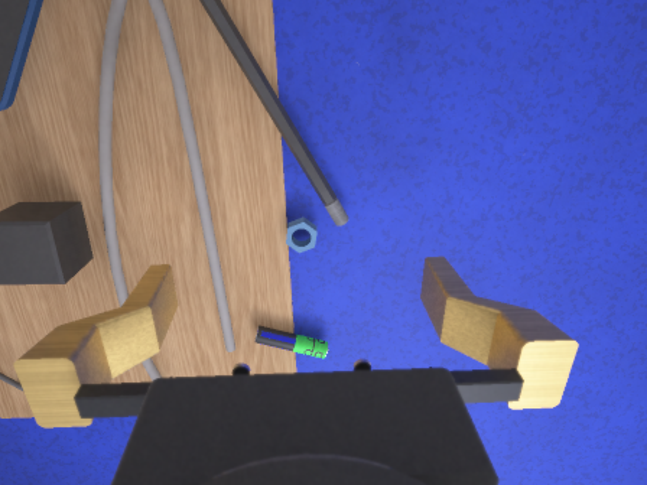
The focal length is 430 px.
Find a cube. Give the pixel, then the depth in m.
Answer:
(36, 243), 0.205 m

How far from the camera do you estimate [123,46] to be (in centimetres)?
20.3

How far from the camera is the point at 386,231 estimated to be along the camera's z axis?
0.812ft

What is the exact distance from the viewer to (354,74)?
0.701 ft

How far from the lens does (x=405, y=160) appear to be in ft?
0.761

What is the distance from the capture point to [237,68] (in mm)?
208

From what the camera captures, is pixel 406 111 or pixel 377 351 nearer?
pixel 406 111

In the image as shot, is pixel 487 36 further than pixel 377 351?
No

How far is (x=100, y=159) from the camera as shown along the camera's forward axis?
8.58 inches

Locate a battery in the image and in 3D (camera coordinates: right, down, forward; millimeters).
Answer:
(291,342), at (-20, 60, 261)

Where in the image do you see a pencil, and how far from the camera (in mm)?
(263, 88), 205 mm

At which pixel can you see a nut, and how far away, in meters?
[298,243], 0.241 meters

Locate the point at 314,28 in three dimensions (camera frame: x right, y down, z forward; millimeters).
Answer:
(-5, -103, 205)

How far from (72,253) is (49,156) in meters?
0.052

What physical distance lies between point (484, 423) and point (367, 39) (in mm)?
261

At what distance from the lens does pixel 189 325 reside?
26.5 cm

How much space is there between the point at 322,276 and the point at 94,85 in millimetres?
157

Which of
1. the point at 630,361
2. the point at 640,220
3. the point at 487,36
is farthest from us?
the point at 630,361

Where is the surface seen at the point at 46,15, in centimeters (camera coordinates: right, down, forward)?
(-12.9, -10.6, 19.6)

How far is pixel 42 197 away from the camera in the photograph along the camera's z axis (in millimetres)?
231

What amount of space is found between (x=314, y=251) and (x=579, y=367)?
0.632 feet
